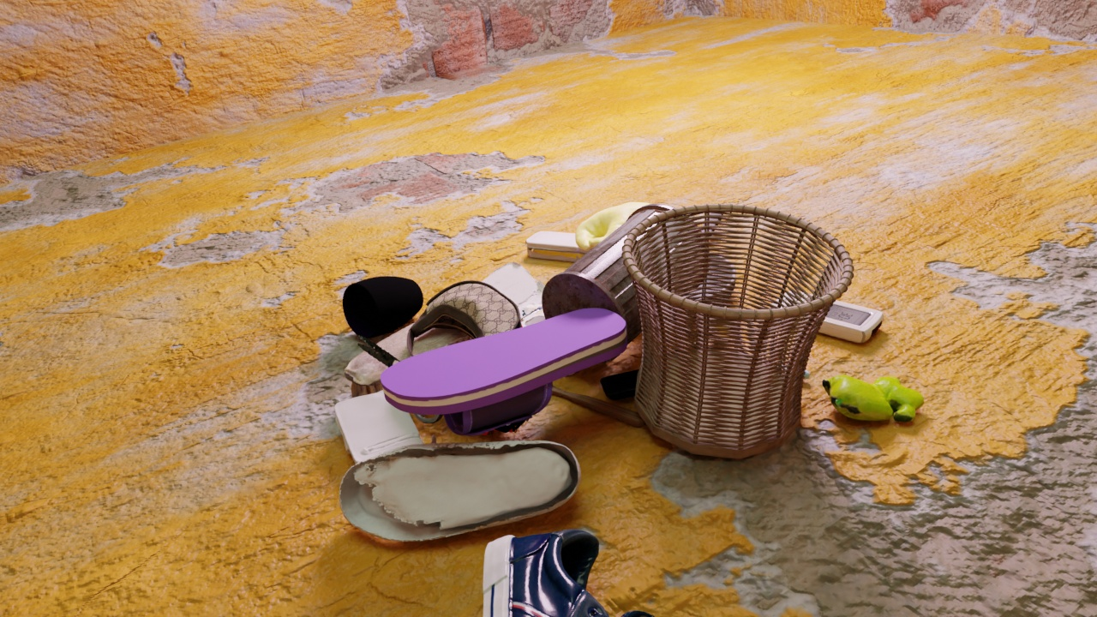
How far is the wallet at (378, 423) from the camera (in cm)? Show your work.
Edge pixels: (342, 435), (410, 415)
Physical size across the line of sight ≈ 8.3 cm
Apparent size = √((410 − 342)² + (435 − 415)²) = 71 px
Focal length ≈ 790 px
Depth = focal length × physical size ÷ apparent size = 790 × 8.3 ÷ 71 = 92.4 cm
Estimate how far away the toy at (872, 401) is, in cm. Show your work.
Edge pixels: (829, 396), (923, 399)
Physical size across the line of sight ≈ 10.4 cm
Apparent size = √((923 − 829)² + (399 − 396)²) = 94 px
Depth = focal length × physical size ÷ apparent size = 790 × 10.4 ÷ 94 = 87.4 cm
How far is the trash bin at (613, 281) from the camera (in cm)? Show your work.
Edge pixels: (661, 203), (627, 343)
Physical size across the line of sight ≈ 18.1 cm
Apparent size = √((661 − 627)² + (343 − 203)²) = 144 px
Depth = focal length × physical size ÷ apparent size = 790 × 18.1 ÷ 144 = 99.3 cm
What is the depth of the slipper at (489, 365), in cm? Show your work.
Edge pixels: (387, 400), (626, 335)
Physical size across the line of sight ≈ 26.4 cm
Apparent size = √((626 − 387)² + (400 − 335)²) = 248 px
Depth = focal length × physical size ÷ apparent size = 790 × 26.4 ÷ 248 = 84.1 cm
